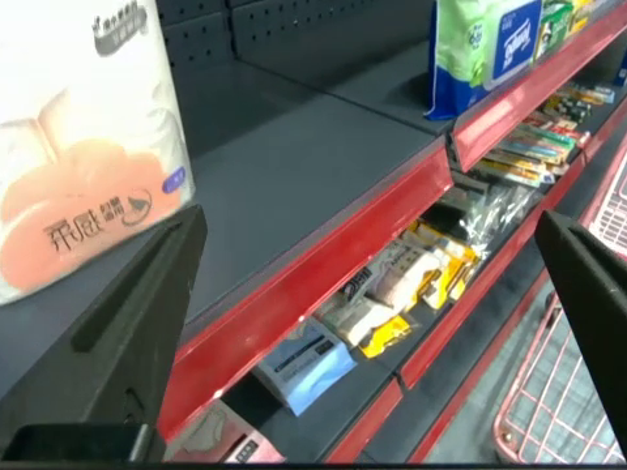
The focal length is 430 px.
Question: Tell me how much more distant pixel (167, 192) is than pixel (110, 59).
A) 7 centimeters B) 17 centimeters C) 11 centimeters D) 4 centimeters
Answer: A

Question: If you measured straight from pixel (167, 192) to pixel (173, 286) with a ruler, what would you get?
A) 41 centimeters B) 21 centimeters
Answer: B

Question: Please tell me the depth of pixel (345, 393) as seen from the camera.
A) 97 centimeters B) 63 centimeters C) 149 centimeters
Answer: B

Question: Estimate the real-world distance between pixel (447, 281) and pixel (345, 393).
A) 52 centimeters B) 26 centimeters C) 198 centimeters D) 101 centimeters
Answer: B

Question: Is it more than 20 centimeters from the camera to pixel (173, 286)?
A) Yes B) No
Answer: B

